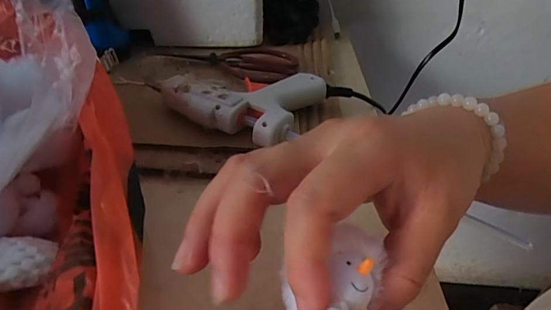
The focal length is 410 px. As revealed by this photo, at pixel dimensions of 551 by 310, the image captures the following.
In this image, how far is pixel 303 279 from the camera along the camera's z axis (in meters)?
0.138

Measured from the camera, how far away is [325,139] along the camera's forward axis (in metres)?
0.168

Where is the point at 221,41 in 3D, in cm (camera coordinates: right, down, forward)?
(-6.1, -13.0, 47.1)

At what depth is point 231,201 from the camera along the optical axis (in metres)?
0.152

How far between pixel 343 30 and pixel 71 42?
387mm

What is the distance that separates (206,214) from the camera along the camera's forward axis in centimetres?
16.3

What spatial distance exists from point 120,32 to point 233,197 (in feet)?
1.122

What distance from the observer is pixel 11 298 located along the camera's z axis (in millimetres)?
207

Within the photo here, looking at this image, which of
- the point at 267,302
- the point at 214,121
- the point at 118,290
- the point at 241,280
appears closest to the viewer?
the point at 241,280

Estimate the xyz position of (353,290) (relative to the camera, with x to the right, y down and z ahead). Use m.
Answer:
(0.028, 0.048, 0.147)

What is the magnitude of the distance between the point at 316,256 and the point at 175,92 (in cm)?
22.4

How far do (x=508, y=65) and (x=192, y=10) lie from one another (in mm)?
482

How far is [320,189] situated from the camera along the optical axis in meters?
0.143

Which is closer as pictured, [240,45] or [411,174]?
[411,174]

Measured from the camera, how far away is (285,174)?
0.157 m

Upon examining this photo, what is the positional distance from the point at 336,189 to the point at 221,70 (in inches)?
11.33

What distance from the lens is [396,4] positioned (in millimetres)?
566

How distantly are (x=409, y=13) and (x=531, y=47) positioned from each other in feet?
0.669

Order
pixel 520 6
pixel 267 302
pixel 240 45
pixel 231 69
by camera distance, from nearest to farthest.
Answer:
1. pixel 267 302
2. pixel 231 69
3. pixel 240 45
4. pixel 520 6

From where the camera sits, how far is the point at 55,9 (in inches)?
9.29

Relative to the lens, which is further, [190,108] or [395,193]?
[190,108]

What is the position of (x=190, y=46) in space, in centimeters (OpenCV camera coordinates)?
(-9.7, -12.5, 47.5)

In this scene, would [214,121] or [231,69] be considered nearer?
[214,121]
